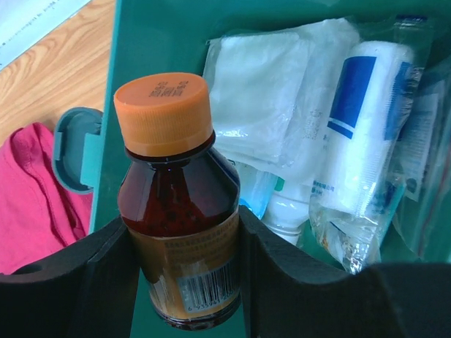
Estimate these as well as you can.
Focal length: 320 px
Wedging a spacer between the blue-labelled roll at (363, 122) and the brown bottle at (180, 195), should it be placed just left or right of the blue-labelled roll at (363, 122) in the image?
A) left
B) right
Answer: A) left
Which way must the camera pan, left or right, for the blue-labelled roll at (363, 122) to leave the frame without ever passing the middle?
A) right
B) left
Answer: B) left
